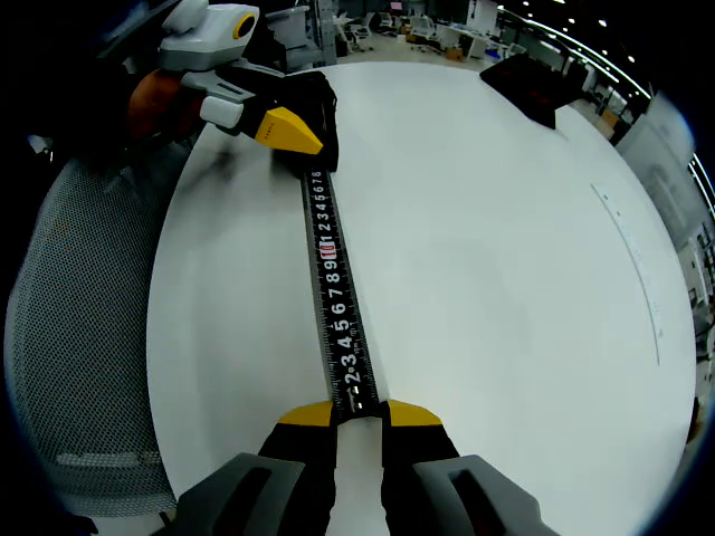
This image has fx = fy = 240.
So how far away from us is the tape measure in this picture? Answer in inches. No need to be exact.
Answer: 5 inches.
